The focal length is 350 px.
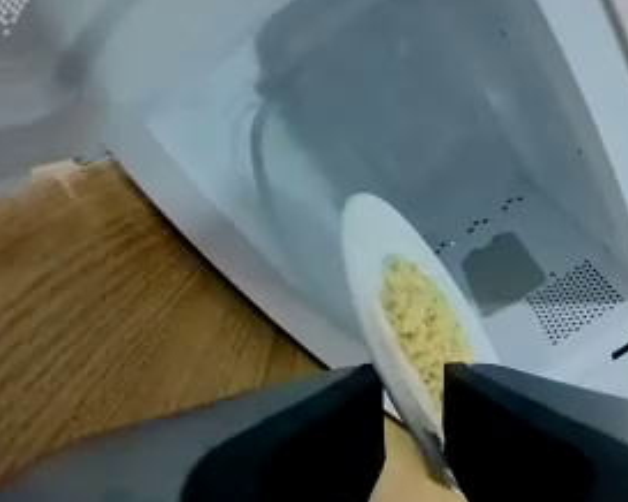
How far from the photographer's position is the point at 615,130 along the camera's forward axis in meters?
0.12

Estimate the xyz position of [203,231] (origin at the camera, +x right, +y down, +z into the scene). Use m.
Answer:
(-0.058, -0.009, 0.186)

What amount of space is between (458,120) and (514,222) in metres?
0.14

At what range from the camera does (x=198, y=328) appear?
0.628ft

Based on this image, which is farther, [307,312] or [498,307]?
[498,307]

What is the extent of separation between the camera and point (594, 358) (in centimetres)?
19.9

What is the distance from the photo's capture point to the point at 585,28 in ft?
0.33

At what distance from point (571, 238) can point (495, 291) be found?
3.53 inches

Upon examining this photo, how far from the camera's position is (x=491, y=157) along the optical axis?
1.225 feet

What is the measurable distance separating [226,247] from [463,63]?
1.024ft

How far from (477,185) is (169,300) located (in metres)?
0.37

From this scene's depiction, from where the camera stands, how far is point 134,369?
15.1cm

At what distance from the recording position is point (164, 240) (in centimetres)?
20.1

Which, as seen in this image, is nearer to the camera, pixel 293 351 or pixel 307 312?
pixel 307 312

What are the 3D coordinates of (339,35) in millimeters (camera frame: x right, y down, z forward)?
(18, -230, 331)

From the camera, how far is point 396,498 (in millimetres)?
219

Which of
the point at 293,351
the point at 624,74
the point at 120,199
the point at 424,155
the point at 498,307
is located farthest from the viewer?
the point at 424,155

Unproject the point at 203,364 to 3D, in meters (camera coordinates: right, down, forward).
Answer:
(-0.057, 0.058, 0.181)

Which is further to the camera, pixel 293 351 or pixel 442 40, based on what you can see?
pixel 442 40

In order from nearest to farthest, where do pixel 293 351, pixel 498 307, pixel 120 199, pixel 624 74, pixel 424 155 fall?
1. pixel 624 74
2. pixel 120 199
3. pixel 293 351
4. pixel 498 307
5. pixel 424 155

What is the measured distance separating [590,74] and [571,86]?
1.1 cm

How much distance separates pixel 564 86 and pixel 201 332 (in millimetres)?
226

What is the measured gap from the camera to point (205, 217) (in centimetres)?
18.2
